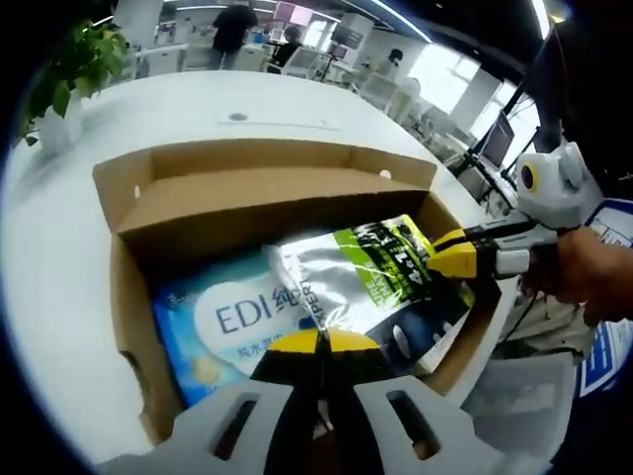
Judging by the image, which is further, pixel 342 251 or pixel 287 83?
pixel 287 83

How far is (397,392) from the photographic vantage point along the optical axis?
5.3 cm

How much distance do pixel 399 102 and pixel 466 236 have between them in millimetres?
4517

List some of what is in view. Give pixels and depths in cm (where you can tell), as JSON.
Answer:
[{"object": "open cardboard shoe box", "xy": [259, 158], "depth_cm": 24.8}, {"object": "blue soft pack marked EDI", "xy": [224, 317], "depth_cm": 12.0}, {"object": "potted plant", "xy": [74, 65]}, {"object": "round white table", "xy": [54, 257]}]

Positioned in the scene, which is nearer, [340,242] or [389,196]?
[340,242]

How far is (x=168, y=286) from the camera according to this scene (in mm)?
113

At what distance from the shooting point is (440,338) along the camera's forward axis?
0.129 meters

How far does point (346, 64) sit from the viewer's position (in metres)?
2.846

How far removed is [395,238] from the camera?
0.180 meters

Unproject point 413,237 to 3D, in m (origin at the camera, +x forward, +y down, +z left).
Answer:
(0.190, 0.001, -0.087)

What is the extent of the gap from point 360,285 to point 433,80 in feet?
17.982

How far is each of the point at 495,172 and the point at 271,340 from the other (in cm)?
104.7

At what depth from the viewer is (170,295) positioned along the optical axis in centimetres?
11.2

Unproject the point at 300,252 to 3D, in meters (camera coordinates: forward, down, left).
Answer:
(0.147, 0.012, 0.017)

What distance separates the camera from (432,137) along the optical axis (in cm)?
204.7

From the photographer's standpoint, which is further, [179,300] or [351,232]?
[351,232]

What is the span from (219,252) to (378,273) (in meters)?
0.116

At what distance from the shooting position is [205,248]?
12.1cm
